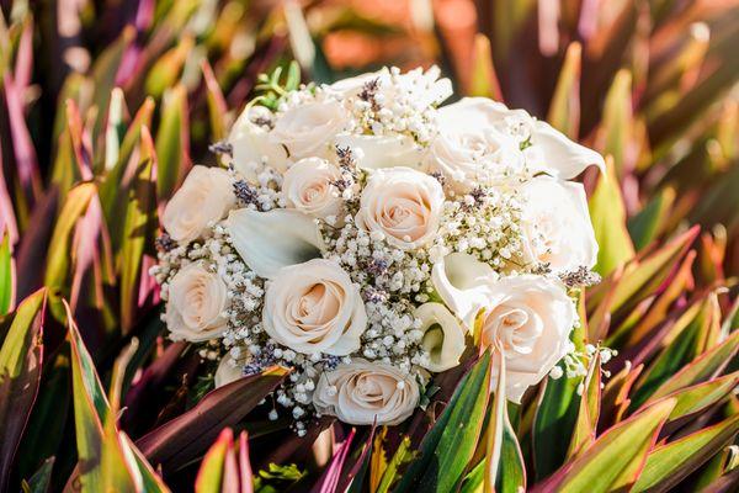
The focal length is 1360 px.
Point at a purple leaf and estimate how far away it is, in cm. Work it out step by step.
Pixel: (207, 419)
Edges: (149, 459), (286, 369)
Apparent size = sqrt((286 - 149)^2 + (459 - 369)^2) = 164 px
True size: about 8.8 cm
Distance = focal length * true size / apparent size = 1360 * 8.8 / 164 = 73.0 cm
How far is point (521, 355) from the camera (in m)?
0.737
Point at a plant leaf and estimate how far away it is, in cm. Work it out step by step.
Pixel: (138, 231)
Edges: (123, 332), (145, 127)
Apparent size = sqrt((145 - 123)^2 + (332 - 127)^2) = 206 px
True size: about 13.5 cm
Distance = focal length * true size / apparent size = 1360 * 13.5 / 206 = 89.1 cm
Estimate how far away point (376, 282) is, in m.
0.745
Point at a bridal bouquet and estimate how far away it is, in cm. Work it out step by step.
Pixel: (378, 245)
Edges: (153, 271), (589, 227)
Apparent size = sqrt((589 - 153)^2 + (271 - 227)^2) = 438 px
True size: about 24.7 cm
Distance = focal length * true size / apparent size = 1360 * 24.7 / 438 = 76.7 cm
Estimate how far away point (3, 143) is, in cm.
99.8
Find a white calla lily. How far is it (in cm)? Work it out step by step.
Pixel: (274, 238)
Edges: (228, 232), (324, 244)
Apparent size = sqrt((324 - 228)^2 + (244 - 232)^2) = 97 px
True size: about 5.5 cm
Distance = focal length * true size / apparent size = 1360 * 5.5 / 97 = 77.1 cm
